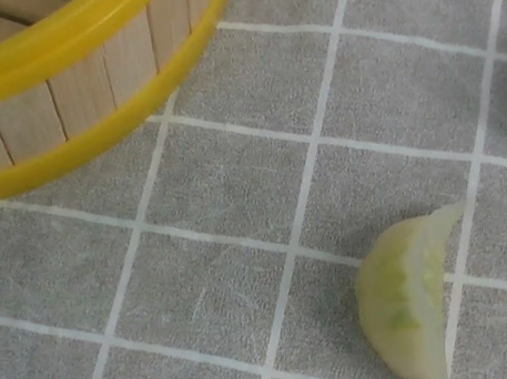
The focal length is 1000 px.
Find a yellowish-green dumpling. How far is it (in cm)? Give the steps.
Location: (409, 301)
Edges: (356, 302), (442, 303)
Span in pixels = sqrt((442 - 356)**2 + (303 - 302)**2) = 86 px
Real span ~ 2.3 cm
Depth = focal length * real span / span in pixels = 1000 * 2.3 / 86 = 26.7 cm
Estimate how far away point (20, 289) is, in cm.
31.7
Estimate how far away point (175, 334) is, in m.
0.30
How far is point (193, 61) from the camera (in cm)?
33.8
